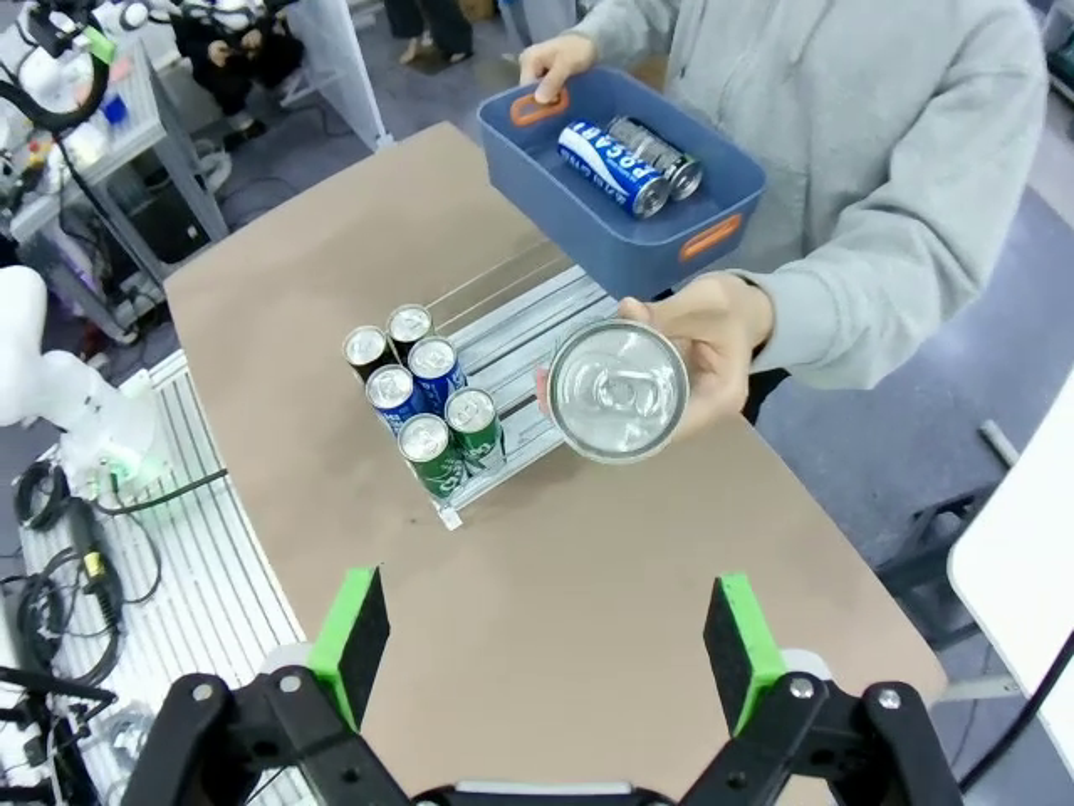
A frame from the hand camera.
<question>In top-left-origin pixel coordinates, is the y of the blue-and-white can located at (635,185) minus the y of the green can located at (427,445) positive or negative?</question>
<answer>negative</answer>
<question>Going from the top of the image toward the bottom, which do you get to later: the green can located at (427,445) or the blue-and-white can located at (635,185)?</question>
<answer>the green can</answer>
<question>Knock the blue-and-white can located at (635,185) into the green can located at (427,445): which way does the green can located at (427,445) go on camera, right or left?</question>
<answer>left</answer>
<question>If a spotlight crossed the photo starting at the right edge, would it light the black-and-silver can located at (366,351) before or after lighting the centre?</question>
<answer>after</answer>
